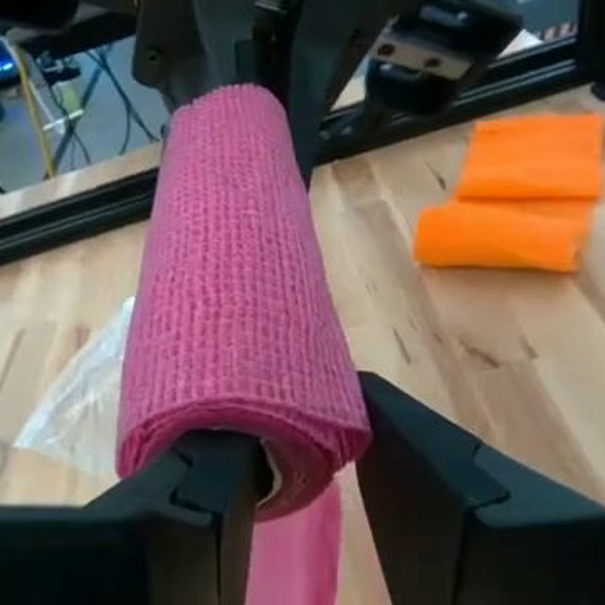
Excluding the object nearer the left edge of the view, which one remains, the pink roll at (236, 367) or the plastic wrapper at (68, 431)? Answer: the pink roll
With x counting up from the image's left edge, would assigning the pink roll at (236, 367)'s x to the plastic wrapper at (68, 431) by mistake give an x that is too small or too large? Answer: too large
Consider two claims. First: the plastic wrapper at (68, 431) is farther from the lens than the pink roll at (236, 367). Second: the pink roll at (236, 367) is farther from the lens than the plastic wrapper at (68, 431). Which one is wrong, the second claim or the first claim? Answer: the second claim
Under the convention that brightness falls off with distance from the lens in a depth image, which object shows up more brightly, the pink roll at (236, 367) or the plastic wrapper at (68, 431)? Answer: the pink roll
